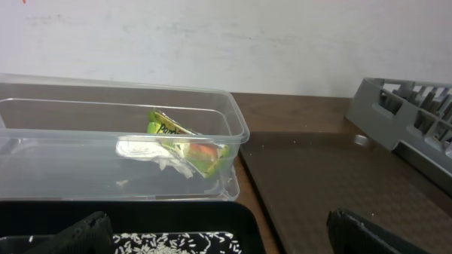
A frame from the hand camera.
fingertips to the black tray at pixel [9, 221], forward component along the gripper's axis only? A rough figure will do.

0.10 m.

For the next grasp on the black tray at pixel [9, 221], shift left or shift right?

Left.

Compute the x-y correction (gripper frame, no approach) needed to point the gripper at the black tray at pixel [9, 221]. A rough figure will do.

Left 0.20 m, down 0.10 m.

